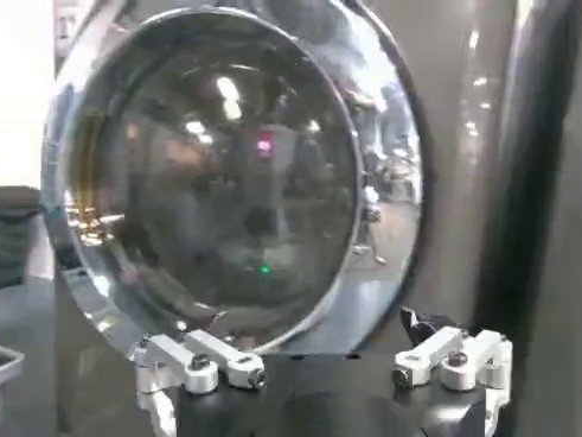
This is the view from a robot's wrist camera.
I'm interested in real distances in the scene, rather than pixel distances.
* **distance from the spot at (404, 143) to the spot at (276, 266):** 24.2 cm
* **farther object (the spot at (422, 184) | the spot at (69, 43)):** the spot at (69, 43)
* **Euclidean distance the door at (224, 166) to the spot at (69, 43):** 30.6 cm
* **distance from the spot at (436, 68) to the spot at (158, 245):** 44.6 cm
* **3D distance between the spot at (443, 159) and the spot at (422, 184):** 4.3 cm
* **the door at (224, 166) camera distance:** 56.7 cm
